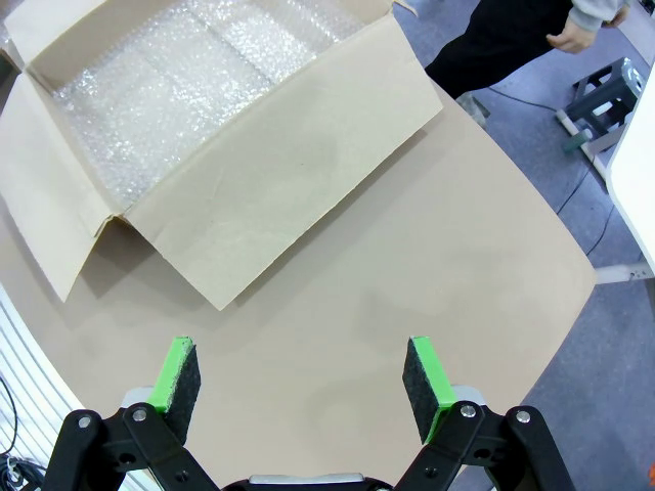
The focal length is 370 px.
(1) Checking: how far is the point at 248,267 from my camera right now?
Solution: It's 13.7 in away.
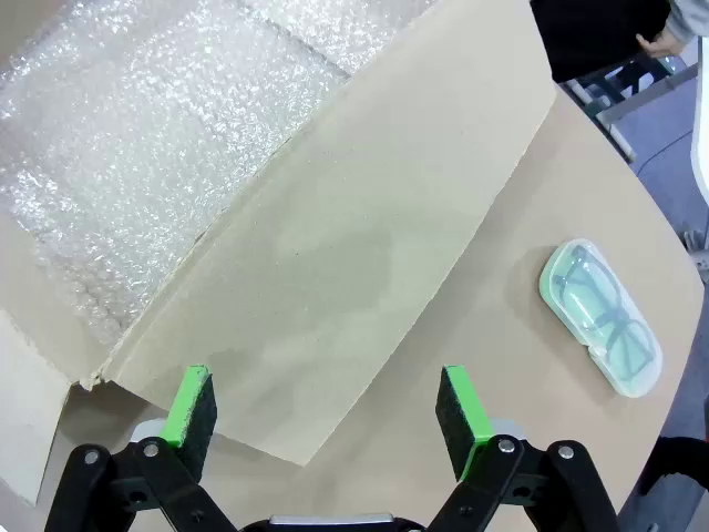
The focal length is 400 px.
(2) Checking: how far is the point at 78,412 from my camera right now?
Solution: It's 8.0 in away.
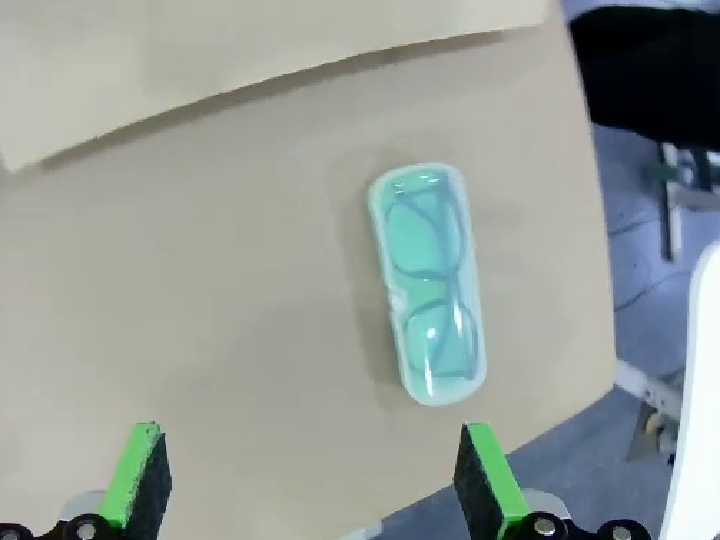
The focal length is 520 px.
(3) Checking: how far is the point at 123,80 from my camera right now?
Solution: It's 8.7 in away.
